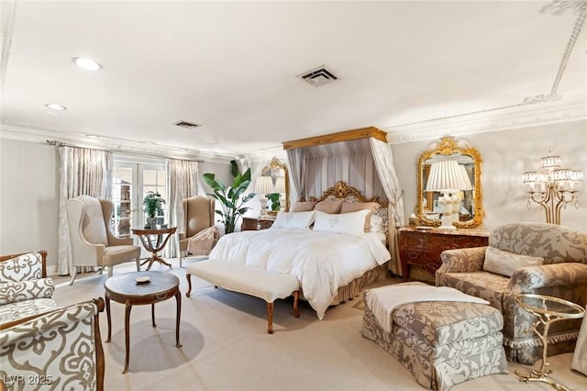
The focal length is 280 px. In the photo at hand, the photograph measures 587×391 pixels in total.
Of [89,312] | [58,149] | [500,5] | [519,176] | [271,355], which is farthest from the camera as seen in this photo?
[58,149]

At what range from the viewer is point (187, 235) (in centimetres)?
560

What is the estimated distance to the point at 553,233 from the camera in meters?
2.69

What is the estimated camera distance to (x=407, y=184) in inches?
178

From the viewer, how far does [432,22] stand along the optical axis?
1.77m

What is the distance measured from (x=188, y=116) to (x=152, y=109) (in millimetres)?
447

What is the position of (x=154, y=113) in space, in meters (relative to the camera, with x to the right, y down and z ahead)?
(-1.81, -1.07, 3.63)

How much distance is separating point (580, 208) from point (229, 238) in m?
4.28

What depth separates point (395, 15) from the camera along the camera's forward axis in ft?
5.55

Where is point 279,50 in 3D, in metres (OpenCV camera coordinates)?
(-0.11, -1.08, 2.09)

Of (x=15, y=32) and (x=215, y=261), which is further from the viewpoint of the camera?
(x=215, y=261)

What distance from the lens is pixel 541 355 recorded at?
2.20 m

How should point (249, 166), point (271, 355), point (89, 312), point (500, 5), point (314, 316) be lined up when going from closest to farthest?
point (89, 312) → point (500, 5) → point (271, 355) → point (314, 316) → point (249, 166)

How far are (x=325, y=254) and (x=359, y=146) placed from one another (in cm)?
241

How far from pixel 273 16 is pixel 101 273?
16.4 feet

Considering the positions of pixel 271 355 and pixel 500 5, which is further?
pixel 271 355

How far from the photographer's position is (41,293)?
227cm

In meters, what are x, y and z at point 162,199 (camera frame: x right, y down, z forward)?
(-2.59, 0.08, 5.54)

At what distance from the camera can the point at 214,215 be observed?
20.2 ft

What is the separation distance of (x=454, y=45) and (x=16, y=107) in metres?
4.77

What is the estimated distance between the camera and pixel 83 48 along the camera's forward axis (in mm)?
2051

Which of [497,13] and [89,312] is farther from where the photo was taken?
[497,13]

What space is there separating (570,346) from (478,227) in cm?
179
